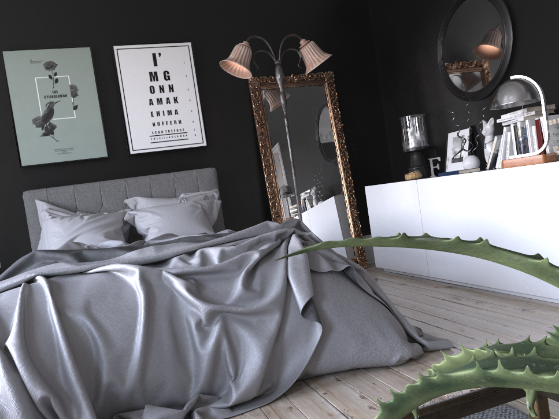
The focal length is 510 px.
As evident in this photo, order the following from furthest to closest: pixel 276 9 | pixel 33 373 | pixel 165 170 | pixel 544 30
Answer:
pixel 276 9 > pixel 165 170 > pixel 544 30 > pixel 33 373

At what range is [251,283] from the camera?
2561 mm

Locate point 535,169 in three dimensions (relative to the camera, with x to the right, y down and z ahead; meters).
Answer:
(1.57, -0.25, 3.17)

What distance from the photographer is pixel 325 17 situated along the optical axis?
18.8 feet

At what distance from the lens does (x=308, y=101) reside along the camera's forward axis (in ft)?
18.4

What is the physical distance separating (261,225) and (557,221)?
1764 mm

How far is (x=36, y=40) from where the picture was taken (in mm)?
4796

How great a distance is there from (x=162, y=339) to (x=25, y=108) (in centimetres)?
334

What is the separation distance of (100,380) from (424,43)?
432 cm

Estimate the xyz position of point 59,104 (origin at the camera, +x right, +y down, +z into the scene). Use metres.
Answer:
(-2.06, -0.98, 4.80)

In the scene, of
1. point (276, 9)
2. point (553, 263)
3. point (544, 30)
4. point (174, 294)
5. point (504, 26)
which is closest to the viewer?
point (174, 294)

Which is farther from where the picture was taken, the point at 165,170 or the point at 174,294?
the point at 165,170

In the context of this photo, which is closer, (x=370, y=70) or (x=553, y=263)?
(x=553, y=263)

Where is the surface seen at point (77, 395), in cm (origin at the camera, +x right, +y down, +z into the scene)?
(-82, 76, 207)

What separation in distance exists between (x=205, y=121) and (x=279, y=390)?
11.4 feet

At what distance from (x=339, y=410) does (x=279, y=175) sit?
3.48m

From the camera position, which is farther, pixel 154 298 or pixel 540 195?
pixel 540 195

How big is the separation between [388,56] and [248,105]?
1655 mm

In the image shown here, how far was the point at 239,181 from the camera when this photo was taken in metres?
5.39

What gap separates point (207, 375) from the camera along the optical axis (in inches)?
91.5

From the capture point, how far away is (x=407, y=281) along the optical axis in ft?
15.0

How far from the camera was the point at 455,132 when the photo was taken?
4772 millimetres

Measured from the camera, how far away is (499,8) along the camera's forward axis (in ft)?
13.2
